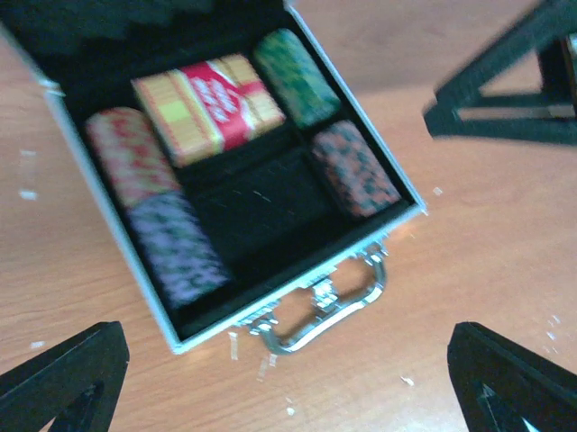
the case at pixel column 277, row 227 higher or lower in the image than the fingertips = Higher.
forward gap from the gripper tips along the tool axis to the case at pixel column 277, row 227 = 17.4 centimeters.
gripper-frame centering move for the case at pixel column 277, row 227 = 0.8 centimeters left; 5.0 centimeters down.
